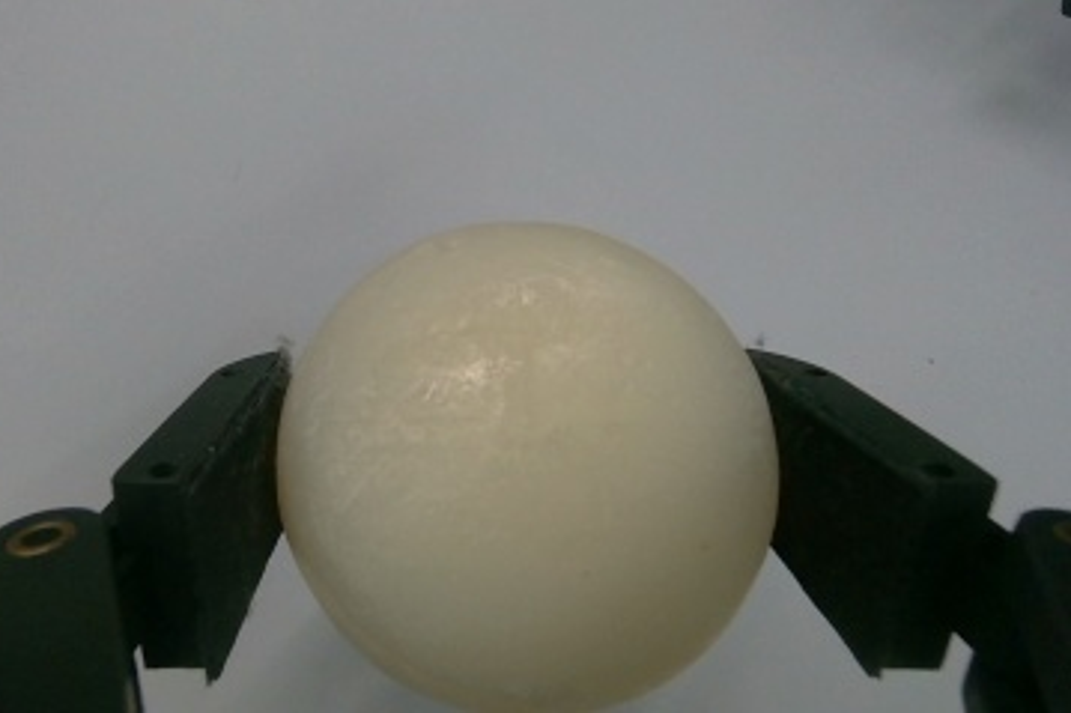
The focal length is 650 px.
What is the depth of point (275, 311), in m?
0.196
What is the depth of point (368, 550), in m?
0.073
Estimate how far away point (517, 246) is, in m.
0.083
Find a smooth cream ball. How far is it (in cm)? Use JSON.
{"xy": [529, 457], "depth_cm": 7.2}
